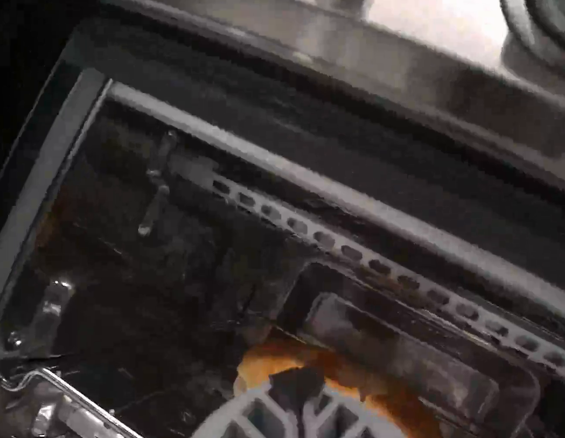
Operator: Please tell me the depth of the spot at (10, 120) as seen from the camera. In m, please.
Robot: 0.165 m.
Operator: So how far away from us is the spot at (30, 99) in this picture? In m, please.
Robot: I'd say 0.169 m.
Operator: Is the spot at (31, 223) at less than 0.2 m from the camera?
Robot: yes
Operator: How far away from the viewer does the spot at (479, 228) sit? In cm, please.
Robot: It's 11.5 cm away.
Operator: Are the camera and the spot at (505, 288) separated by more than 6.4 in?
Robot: no
